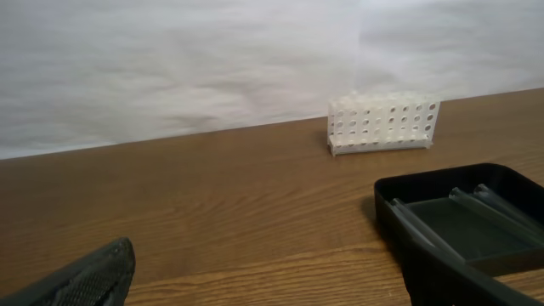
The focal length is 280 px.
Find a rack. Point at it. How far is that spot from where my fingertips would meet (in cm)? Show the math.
Where the fingertips would meet: pixel (266, 255), depth ≈ 9.6 cm
Rack: pixel (382, 124), depth ≈ 47.5 cm
Ahead = object depth - fingertip depth = 47.5 - 9.6 = 37.9 cm
Right of the fingertips ≈ 20.2 cm
Down from the fingertips ≈ -8.6 cm
Distance = √(ahead² + right² + down²) = √(37.9² + 20.2² + (-8.6)²) = 43.8 cm
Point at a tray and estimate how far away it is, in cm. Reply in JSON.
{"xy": [399, 197], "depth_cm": 36.0}
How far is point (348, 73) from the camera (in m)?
0.619
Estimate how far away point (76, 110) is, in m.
0.568
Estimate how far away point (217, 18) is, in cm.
52.6
